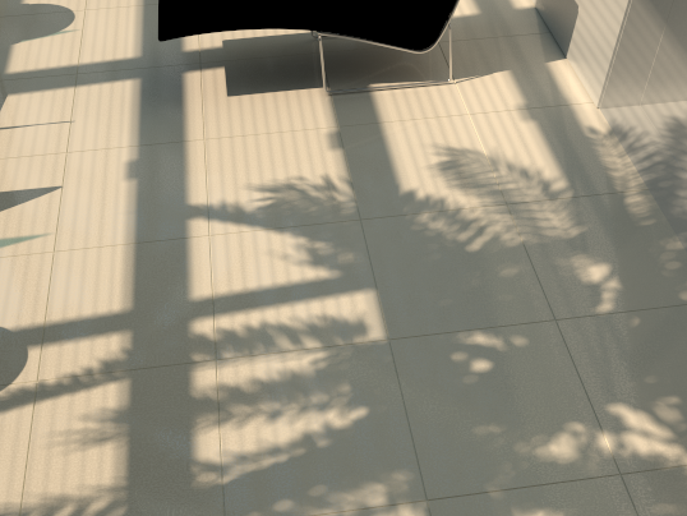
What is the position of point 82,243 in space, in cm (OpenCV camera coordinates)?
(-139, -5, 636)

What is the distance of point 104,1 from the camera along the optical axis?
9.32 m

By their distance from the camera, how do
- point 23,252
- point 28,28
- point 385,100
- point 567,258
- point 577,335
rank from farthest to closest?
point 28,28 > point 385,100 > point 23,252 > point 567,258 > point 577,335

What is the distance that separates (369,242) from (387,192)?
53cm

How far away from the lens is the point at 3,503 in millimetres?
4638

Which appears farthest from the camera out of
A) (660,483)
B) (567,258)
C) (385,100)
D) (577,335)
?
(385,100)

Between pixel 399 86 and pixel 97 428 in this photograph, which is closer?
pixel 97 428

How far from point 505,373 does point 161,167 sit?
280 cm

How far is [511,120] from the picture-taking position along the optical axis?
23.9 feet

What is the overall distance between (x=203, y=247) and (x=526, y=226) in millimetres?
1739

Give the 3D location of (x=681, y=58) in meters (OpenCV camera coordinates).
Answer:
(2.09, -1.21, 7.23)

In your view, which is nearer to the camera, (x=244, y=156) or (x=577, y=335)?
(x=577, y=335)

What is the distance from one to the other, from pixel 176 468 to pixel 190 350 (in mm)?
834

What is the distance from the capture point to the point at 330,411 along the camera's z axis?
16.4 feet

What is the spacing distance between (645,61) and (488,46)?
53.4 inches

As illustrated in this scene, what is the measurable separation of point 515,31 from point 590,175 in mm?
2117

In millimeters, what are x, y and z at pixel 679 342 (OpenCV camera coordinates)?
(1587, 376, 5232)

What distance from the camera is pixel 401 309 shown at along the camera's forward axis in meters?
5.63

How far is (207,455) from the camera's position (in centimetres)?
480

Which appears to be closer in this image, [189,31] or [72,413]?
[72,413]

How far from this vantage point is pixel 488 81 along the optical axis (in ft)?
25.5

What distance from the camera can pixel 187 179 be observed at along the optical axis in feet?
22.6

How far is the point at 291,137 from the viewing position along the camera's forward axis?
727 cm
